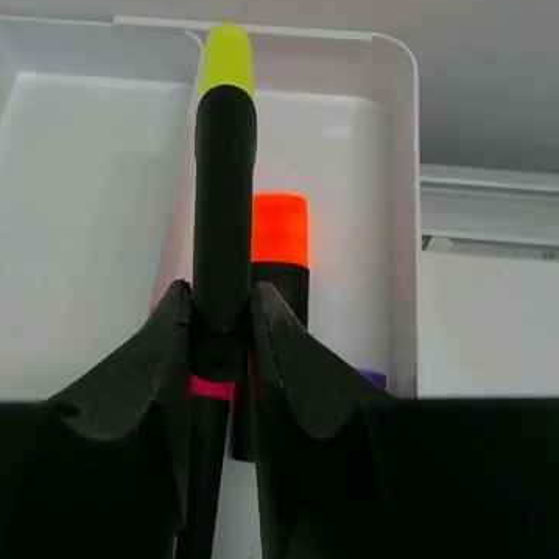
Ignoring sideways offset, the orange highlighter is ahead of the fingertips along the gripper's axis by 6.9cm.
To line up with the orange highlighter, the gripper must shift right.
